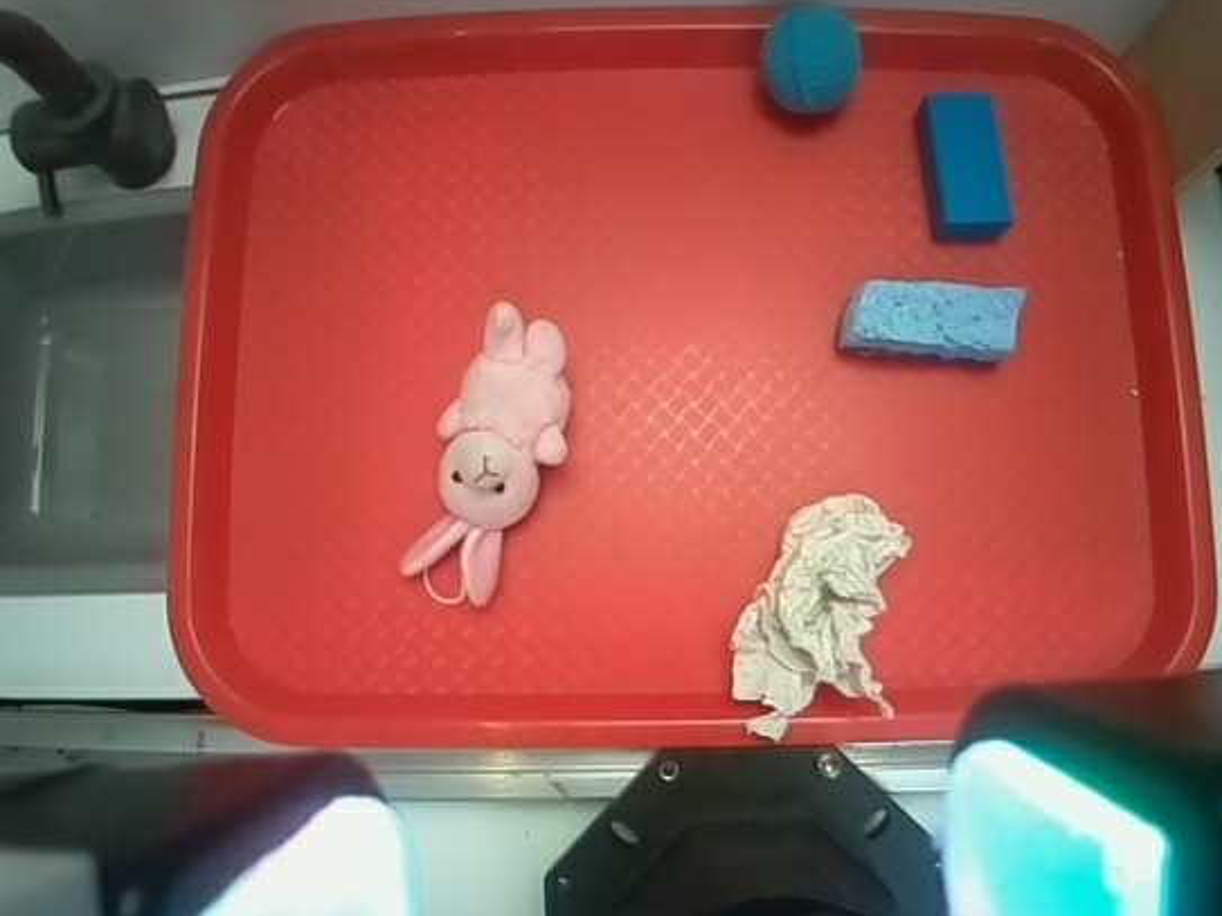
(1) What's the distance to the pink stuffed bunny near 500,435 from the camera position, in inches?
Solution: 11.0
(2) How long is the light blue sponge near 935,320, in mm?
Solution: 67
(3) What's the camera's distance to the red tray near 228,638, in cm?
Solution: 28.8
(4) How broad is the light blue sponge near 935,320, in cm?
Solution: 2.9
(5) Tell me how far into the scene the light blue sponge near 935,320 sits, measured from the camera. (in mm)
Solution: 284
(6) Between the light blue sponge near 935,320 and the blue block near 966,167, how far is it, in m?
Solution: 0.071
